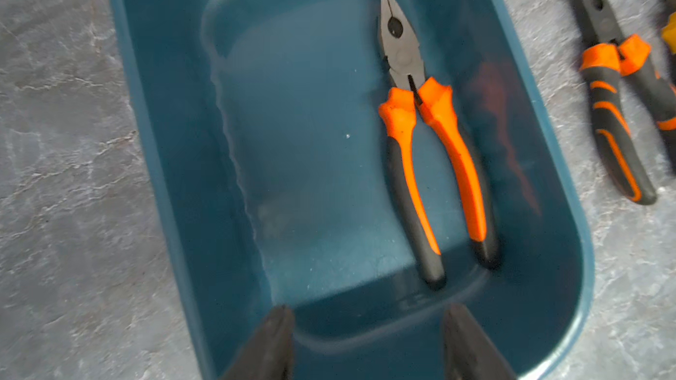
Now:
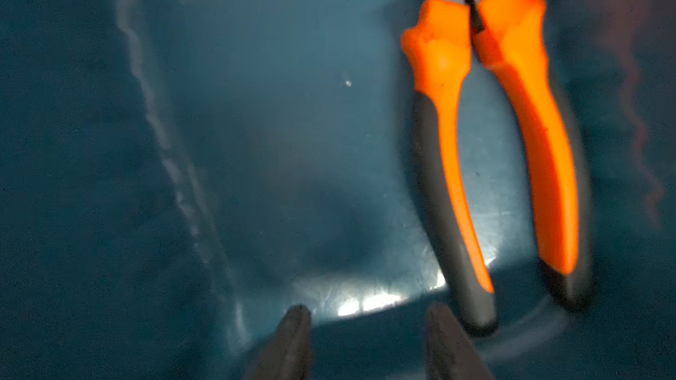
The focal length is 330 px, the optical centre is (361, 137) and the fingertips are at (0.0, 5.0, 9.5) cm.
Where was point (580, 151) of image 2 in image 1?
[481, 167]
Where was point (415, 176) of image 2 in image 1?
[390, 190]
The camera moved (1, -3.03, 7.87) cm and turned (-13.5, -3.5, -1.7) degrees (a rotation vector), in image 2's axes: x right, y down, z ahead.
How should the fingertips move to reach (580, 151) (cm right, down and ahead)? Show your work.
Match in image 1: (481, 167)
Lens distortion: small
With the camera's turn undone = (481, 167) rotated by (13.5, 3.5, 1.7) degrees = (505, 93)
Shift in x = 505 − 580 = -75 px
Pixels from centre = 505 − 361 = 144 px
Depth = (focal length × move right − pixels from centre × move ahead) ÷ shift = (330 × 1 − 144 × 7.87) ÷ (-75) = (330 − 1133.28) ÷ (-75) = -803.28 ÷ (-75) = 10.7 cm
Right of the camera = (x − centre x) × depth ÷ focal length = (580 − 361) × 10.7 ÷ 330 = 7.1 cm
Down from the camera = (y − centre y) × depth ÷ focal length = (151 − 137) × 10.7 ÷ 330 = 0.5 cm
Offset = (right, down, depth) − fingertips = (7.1, 0.5, 10.7) − (0.0, 5.0, 9.5) = (7.1, -4.5, 1.2) cm
Between the fingers? no
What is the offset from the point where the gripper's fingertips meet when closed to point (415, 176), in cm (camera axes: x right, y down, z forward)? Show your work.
Match in image 1: (390, 190)
Lens distortion: small
With the camera's turn undone = (390, 190) rotated by (13.5, 3.5, 1.7) degrees = (410, 113)
Shift in y = 113 − 176 = -63 px
Pixels from centre = 113 − 137 = -24 px
Depth = (focal length × move down − pixels from centre × move ahead) ÷ shift = (330 × (-3.03) − (-24) × 7.87) ÷ (-63) = (-999.9 − (-188.88)) ÷ (-63) = -811.02 ÷ (-63) = 12.9 cm
Right of the camera = (x − centre x) × depth ÷ focal length = (415 − 361) × 12.9 ÷ 330 = 2.1 cm
Down from the camera = (y − centre y) × depth ÷ focal length = (176 − 137) × 12.9 ÷ 330 = 1.5 cm
Offset = (right, down, depth) − fingertips = (2.1, 1.5, 12.9) − (0.0, 5.0, 9.5) = (2.1, -3.5, 3.4) cm
Between the fingers? no
